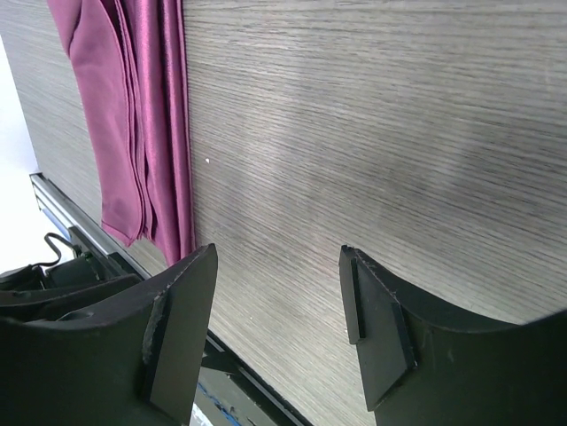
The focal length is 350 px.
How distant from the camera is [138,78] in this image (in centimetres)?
25.2

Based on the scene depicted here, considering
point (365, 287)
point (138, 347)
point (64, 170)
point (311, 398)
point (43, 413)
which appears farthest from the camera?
point (64, 170)

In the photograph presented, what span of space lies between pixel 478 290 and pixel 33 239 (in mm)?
843

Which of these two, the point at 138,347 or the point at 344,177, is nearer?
the point at 138,347

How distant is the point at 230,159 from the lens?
22.6cm

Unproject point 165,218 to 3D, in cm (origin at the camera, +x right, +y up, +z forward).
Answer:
(-10.4, -0.5, 30.0)

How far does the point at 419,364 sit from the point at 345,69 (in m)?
0.12

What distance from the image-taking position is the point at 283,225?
211 millimetres

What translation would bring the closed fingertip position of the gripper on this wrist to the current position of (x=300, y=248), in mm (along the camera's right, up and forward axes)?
(12, -4, 58)

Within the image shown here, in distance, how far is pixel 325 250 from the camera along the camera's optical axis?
0.19m

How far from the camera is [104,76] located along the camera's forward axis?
0.966 feet

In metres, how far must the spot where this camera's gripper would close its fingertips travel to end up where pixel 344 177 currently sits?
0.05

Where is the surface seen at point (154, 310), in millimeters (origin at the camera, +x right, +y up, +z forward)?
(-30, -23, 81)

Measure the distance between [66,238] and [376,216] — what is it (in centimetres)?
61.7

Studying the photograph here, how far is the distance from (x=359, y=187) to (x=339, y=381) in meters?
0.13

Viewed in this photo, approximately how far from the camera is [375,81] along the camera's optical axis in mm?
144

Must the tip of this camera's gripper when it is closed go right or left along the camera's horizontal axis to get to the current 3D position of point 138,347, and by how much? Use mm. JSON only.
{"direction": "left", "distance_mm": 28}

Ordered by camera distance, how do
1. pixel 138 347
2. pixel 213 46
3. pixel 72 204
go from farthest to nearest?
1. pixel 72 204
2. pixel 213 46
3. pixel 138 347

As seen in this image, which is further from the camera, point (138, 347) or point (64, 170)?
point (64, 170)

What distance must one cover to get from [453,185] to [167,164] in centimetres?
21.7

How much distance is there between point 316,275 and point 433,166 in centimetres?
9.6

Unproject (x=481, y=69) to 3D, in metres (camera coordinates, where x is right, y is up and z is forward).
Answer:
(0.067, 0.049, 0.117)

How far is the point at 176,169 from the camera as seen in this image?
0.27 meters

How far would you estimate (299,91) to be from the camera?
17.2cm

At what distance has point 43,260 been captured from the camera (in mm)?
751

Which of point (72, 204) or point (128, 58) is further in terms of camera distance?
point (72, 204)

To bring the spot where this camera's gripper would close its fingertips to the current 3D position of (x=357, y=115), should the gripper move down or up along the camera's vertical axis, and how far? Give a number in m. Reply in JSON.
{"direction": "up", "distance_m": 0.061}
